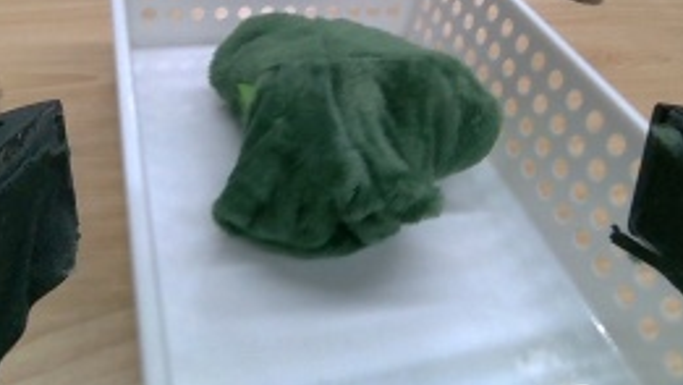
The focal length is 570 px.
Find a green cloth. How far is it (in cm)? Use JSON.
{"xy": [354, 134], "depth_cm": 22.9}
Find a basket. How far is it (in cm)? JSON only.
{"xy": [548, 113], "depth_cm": 28.2}
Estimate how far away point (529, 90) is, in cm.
29.4
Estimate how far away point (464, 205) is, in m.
0.30
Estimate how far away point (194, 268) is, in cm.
24.5
